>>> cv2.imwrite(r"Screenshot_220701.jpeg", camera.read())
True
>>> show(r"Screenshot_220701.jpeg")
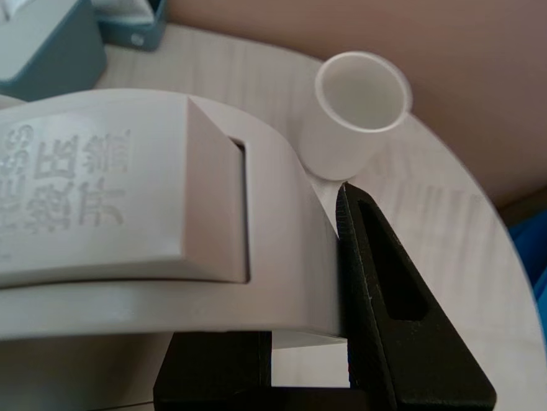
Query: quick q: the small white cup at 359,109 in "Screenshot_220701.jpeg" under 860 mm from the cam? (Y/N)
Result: Y
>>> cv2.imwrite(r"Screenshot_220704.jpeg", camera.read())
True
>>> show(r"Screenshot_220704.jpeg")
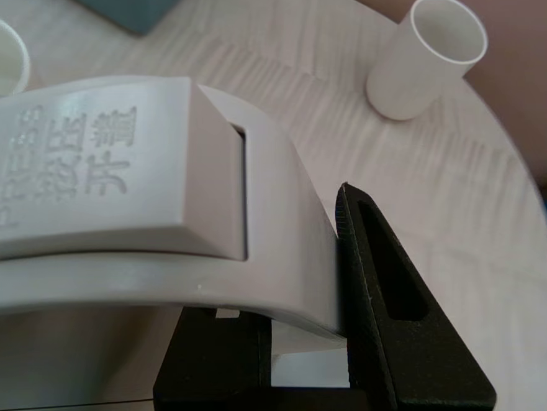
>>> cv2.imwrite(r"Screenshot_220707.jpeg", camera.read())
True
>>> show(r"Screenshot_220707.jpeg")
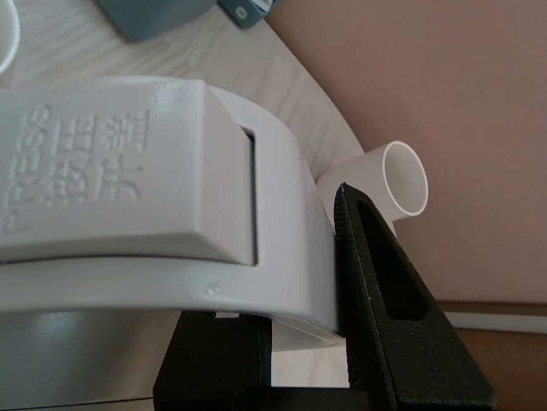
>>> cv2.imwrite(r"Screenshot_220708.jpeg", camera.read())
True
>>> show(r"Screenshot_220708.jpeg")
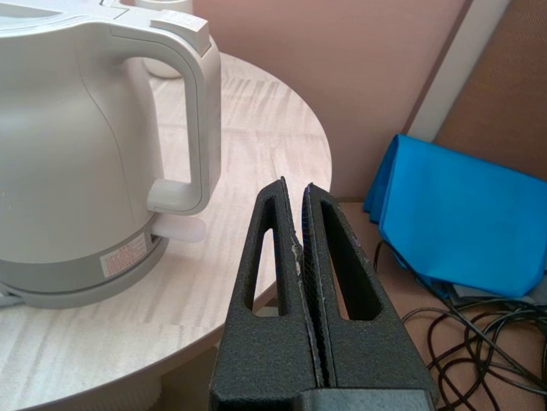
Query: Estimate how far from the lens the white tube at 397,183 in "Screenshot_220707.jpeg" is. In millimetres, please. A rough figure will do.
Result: 426
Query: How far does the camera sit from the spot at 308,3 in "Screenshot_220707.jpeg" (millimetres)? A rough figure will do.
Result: 442
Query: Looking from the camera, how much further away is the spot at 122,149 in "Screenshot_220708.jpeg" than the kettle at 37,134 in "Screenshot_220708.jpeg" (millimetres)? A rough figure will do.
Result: 30
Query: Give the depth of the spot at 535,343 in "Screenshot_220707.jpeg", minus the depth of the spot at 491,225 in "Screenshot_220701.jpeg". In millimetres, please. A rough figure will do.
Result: 304
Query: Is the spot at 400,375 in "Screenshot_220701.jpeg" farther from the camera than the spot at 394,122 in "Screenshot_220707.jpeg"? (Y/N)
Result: N
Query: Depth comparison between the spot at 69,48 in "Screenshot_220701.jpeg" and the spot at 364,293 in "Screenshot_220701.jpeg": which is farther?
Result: spot at 69,48 in "Screenshot_220701.jpeg"
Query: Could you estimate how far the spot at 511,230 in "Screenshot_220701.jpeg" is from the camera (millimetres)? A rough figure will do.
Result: 670
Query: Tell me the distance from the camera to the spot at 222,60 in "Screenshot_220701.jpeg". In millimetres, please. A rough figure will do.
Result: 433
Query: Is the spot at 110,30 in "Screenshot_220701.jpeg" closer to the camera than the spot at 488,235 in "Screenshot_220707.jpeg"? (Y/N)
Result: Y
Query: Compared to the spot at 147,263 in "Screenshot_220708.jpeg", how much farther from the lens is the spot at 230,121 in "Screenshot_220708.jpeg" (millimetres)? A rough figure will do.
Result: 183
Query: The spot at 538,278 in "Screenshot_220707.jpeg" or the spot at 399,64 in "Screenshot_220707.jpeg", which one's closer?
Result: spot at 399,64 in "Screenshot_220707.jpeg"
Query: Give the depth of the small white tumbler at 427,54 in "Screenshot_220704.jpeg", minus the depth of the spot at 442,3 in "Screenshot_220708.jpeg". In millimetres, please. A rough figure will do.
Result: -302
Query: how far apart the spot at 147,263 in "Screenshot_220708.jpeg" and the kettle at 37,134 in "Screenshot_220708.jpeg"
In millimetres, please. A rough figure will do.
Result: 138
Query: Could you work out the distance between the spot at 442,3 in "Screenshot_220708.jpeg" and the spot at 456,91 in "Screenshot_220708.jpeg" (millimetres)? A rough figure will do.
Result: 153
